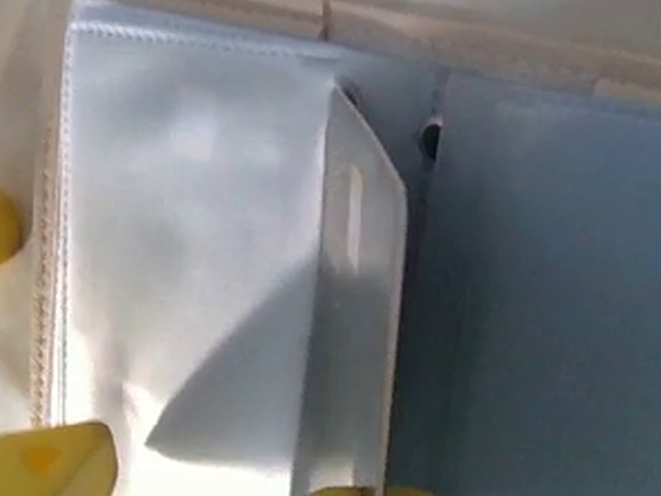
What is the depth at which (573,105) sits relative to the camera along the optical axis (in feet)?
0.344

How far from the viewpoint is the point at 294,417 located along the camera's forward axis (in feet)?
0.439

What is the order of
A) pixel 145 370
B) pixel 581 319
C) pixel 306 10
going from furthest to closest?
pixel 145 370 → pixel 306 10 → pixel 581 319

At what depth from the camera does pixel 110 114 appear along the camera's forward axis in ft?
0.476

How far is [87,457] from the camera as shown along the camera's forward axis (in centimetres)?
13.9

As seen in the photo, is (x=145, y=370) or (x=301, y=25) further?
(x=145, y=370)

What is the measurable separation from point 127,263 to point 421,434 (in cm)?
6.1

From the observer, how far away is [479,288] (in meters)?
0.115

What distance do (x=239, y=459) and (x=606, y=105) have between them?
3.20 inches

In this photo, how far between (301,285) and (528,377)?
3.6 centimetres

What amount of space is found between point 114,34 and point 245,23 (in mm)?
21

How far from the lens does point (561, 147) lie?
0.347 feet

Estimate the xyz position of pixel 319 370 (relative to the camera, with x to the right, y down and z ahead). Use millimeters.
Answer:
(-2, 18, 129)

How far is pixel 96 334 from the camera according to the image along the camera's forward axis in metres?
0.161

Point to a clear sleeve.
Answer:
(359, 308)

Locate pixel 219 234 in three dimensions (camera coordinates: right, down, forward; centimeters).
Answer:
(-1.7, -0.2, 13.9)

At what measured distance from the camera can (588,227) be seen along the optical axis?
0.105 m

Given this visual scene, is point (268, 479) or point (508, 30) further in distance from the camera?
point (268, 479)
